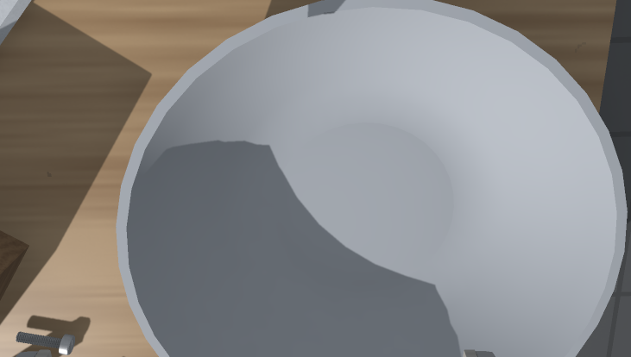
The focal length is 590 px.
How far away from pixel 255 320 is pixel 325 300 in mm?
27

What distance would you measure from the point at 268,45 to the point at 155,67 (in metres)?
0.05

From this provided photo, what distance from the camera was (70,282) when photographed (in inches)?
8.85

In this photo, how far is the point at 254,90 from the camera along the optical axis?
0.18 metres

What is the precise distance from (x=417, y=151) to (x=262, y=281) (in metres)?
0.07

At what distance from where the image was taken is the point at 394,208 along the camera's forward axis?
0.21 meters

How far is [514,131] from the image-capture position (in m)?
0.18

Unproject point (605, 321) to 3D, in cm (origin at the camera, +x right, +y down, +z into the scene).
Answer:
(11.5, 5.6, 23.0)

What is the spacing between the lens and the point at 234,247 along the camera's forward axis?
0.21 metres

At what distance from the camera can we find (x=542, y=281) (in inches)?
7.74

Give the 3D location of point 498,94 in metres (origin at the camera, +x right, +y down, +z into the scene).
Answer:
(0.055, -0.025, 0.177)

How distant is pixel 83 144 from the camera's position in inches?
8.09

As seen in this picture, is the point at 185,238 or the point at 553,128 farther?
the point at 185,238

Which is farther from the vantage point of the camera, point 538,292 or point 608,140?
point 538,292

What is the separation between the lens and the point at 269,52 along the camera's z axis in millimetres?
165

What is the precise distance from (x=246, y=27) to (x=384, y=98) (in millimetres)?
50

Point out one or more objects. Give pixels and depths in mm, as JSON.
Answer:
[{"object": "bowl", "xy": [371, 203], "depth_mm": 208}, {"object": "pencil", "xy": [0, 21], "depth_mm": 184}, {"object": "bolt", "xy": [48, 341], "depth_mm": 228}]
